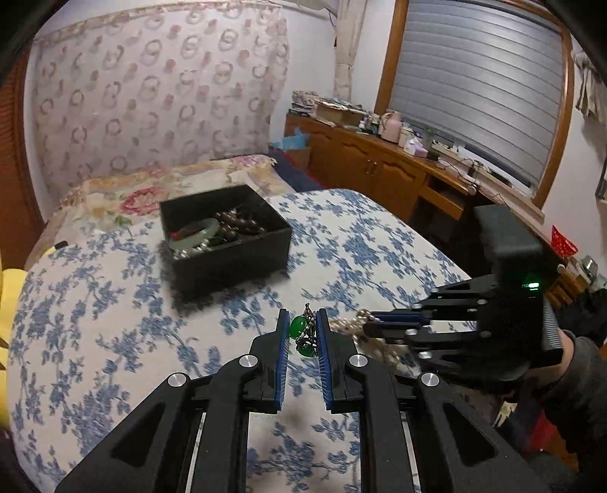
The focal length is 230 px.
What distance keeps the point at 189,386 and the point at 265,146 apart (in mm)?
2332

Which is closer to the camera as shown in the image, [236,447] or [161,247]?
[236,447]

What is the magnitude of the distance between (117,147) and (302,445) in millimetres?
2152

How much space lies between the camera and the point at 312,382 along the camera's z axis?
0.583 feet

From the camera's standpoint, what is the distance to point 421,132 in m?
1.425

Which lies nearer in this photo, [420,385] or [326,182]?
[420,385]

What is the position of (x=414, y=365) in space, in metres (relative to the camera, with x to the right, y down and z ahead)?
(0.113, 0.108, 0.199)

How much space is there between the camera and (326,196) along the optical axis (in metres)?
0.461

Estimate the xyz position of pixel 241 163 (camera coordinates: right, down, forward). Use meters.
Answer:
(-0.366, -0.565, 1.282)

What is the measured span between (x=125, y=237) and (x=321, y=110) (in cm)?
187.6

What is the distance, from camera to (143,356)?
16.1cm

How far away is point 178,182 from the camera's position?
40.26 inches

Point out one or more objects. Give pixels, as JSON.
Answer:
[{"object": "black box", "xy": [227, 243]}]

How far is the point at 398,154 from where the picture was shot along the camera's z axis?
4.139 feet

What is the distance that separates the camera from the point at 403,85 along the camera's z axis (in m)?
1.411

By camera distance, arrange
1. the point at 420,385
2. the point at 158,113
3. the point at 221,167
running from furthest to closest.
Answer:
the point at 158,113, the point at 221,167, the point at 420,385

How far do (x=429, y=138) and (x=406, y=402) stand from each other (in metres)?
1.785

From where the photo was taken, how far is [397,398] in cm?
6.4
